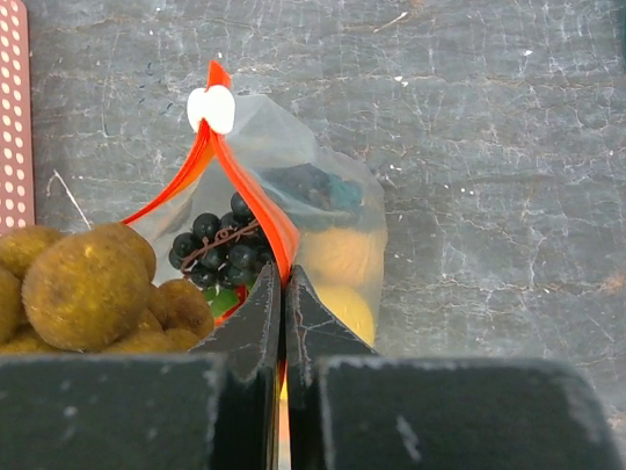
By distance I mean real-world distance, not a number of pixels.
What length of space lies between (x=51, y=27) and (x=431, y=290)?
0.43m

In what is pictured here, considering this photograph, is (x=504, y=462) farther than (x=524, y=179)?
No

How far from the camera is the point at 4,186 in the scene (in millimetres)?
357

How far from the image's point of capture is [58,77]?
1.355 ft

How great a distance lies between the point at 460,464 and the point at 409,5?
0.43 m

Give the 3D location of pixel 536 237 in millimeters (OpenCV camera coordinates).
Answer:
(179, 2, 372)

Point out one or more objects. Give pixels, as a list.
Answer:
- zip-top bag [348, 207]
- yellow fruit [342, 259]
- white slider [211, 110]

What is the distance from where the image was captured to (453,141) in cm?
38.4

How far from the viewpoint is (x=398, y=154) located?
0.39 meters

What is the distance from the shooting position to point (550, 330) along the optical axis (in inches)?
14.37

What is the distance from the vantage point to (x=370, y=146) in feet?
1.27

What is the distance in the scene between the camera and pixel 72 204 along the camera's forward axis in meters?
0.40

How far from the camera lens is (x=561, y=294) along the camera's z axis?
36.7cm

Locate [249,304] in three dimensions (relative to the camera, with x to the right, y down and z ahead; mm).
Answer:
(-15, 16, 107)

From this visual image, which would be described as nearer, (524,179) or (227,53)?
(524,179)

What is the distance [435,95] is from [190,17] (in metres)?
0.24

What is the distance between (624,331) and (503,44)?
0.824 feet

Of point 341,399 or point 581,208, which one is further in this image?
point 581,208
